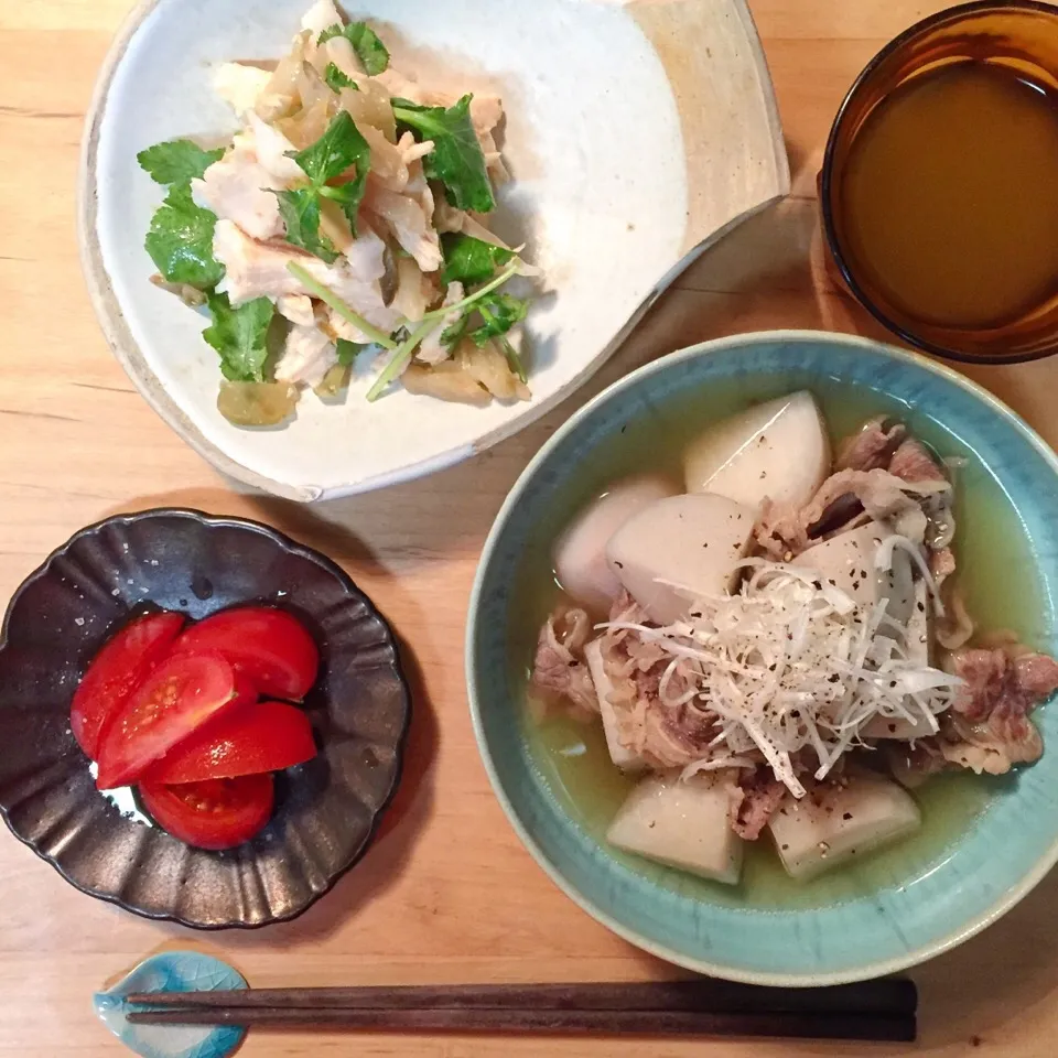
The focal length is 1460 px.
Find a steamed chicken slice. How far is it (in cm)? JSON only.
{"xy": [279, 282], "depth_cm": 39.5}
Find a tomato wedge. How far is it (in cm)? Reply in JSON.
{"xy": [239, 744], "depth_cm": 40.4}
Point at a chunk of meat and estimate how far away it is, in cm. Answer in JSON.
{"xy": [851, 505], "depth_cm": 39.8}
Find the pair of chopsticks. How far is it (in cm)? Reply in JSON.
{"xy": [558, 1006], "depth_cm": 41.7}
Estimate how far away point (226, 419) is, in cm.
40.7
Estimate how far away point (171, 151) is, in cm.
39.6
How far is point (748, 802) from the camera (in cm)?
39.3
